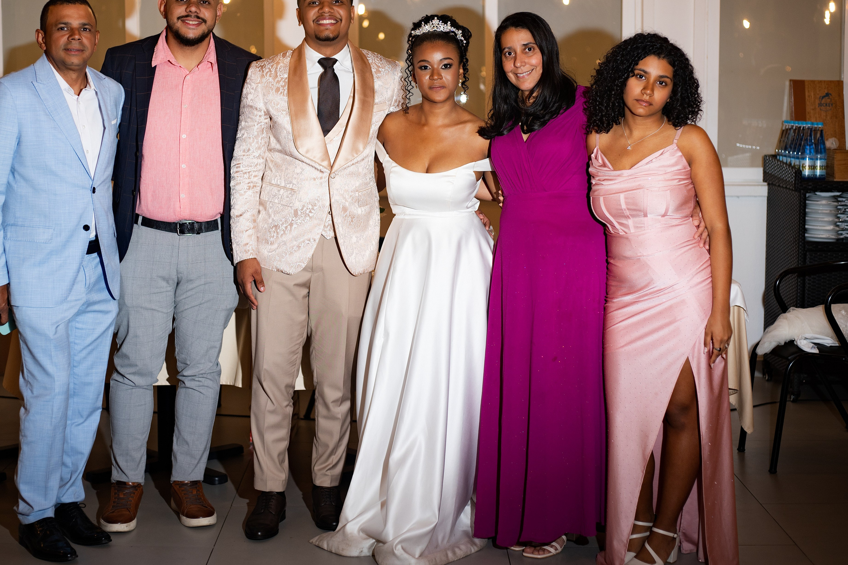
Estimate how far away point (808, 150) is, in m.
5.790
